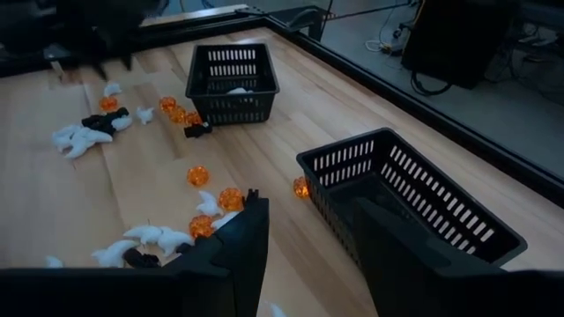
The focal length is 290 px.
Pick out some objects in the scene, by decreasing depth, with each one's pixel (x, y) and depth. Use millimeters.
black plastic basket: [226, 84], 444 mm
white ghost figurine: [145, 116], 381 mm
white ghost figurine: [121, 123], 366 mm
black plastic figurine: [196, 130], 364 mm
black plastic figurine: [100, 122], 361 mm
white ghost figurine: [61, 138], 343 mm
white ghost figurine: [84, 138], 343 mm
black plastic basket: [379, 166], 317 mm
white ghost figurine: [209, 207], 275 mm
white ghost figurine: [146, 234], 251 mm
white ghost figurine: [170, 239], 248 mm
white ghost figurine: [112, 256], 236 mm

